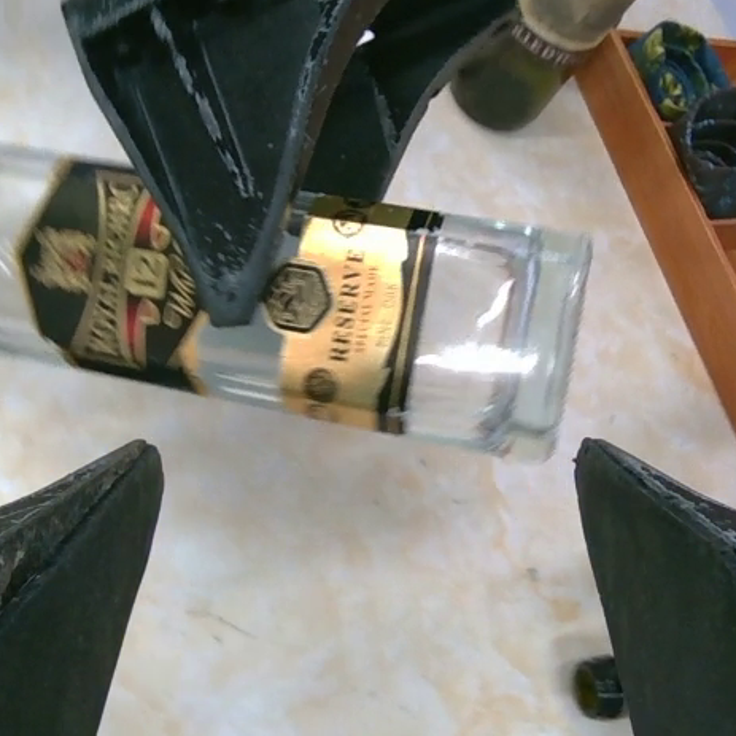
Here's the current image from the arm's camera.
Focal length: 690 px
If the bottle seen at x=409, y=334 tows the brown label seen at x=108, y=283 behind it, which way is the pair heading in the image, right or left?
right
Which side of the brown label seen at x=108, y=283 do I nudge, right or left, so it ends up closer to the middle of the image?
left
